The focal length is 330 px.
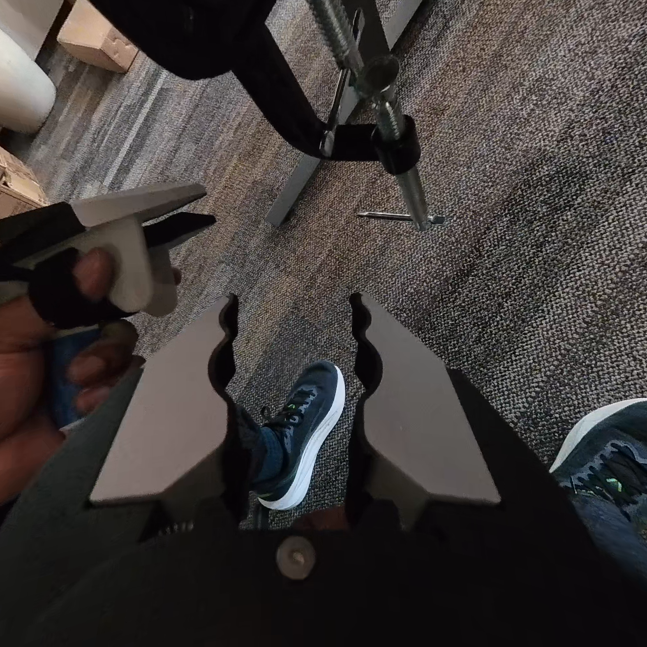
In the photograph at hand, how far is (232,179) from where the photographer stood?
105.2 cm

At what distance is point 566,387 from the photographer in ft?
1.809

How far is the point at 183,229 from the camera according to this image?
8.75 inches

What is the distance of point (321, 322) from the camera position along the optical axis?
775 mm

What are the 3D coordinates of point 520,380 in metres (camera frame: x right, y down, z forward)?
(0.323, 0.096, 0.579)

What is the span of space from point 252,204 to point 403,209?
18.12 inches

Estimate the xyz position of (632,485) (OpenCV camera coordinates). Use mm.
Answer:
(369, 197, 429)

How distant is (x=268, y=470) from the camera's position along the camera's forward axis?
0.550 m

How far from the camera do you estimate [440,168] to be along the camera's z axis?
73.8 cm

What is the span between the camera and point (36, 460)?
158 mm

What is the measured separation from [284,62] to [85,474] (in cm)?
18.5

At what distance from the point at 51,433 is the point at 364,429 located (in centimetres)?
18.5

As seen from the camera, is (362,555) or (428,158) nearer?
(362,555)

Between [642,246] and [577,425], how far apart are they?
0.966ft

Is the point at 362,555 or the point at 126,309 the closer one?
the point at 362,555

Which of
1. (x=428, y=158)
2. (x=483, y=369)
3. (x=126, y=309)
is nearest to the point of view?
(x=126, y=309)

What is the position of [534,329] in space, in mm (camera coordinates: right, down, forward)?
(349, 11, 589)

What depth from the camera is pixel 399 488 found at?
0.067 metres

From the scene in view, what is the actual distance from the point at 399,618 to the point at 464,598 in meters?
0.010

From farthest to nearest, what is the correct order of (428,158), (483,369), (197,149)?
(197,149) > (428,158) > (483,369)

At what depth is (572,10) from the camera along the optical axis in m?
0.696

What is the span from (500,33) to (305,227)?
0.573 m
